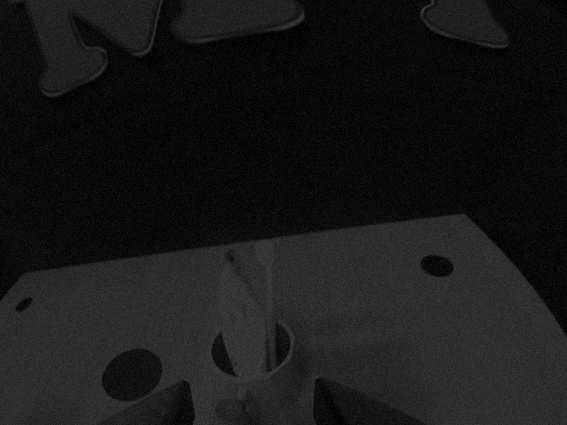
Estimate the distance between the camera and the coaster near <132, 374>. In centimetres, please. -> 31.7
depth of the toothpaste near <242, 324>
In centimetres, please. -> 21.6
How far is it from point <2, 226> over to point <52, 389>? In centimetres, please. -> 49.3
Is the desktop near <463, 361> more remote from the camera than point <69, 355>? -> Nope.
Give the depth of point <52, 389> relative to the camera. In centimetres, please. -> 27.7
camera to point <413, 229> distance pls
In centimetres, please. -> 54.1
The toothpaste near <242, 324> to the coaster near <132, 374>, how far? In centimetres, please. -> 26.1
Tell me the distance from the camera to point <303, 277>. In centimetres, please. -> 47.6
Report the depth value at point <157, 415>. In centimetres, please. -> 8.7
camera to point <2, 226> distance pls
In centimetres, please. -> 48.3
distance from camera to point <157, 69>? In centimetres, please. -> 33.5
